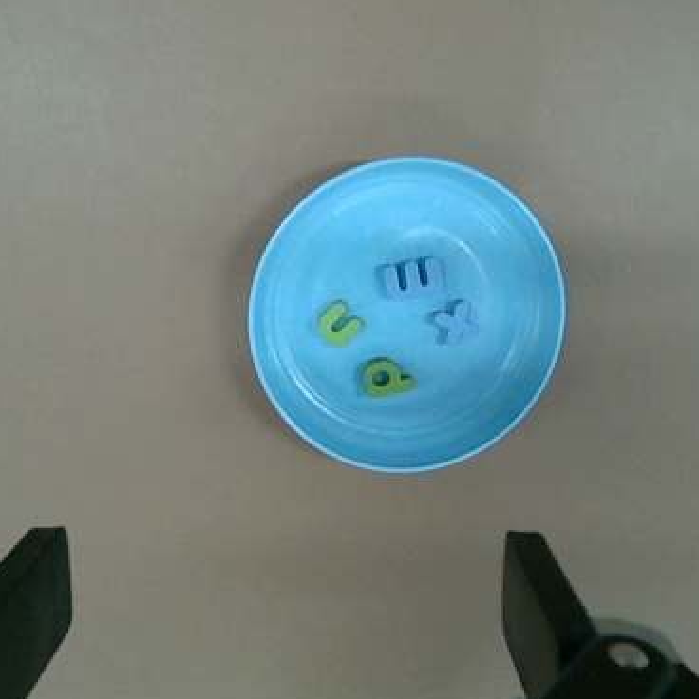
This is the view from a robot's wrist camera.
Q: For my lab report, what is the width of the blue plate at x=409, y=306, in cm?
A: 20.0 cm.
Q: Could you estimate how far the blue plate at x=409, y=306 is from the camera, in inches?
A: 18.9 in.
